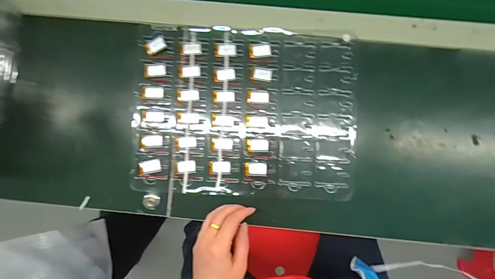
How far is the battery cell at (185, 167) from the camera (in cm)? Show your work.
Edges: (176, 167), (195, 166)
Real span ≈ 3.0 cm
Span in pixels = √((195 - 176)² + (167 - 166)²) = 19 px
Focal length ≈ 280 px
Distance from the camera = focal length · real span / span in pixels = 280 · 3.0 / 19 = 44.2 cm
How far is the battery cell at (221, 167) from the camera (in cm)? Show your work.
Edges: (209, 167), (231, 167)
Real span ≈ 3.4 cm
Span in pixels = 231 - 209 = 22 px
Distance from the camera = focal length · real span / span in pixels = 280 · 3.4 / 22 = 43.3 cm
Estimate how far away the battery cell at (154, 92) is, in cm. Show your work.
Edges: (142, 92), (163, 92)
Real span ≈ 3.3 cm
Span in pixels = 163 - 142 = 21 px
Distance from the camera = focal length · real span / span in pixels = 280 · 3.3 / 21 = 44.0 cm
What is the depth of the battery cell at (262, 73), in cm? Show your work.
Edges: (251, 73), (272, 76)
Real span ≈ 3.3 cm
Span in pixels = √((272 - 251)² + (76 - 73)²) = 21 px
Distance from the camera = focal length · real span / span in pixels = 280 · 3.3 / 21 = 44.0 cm
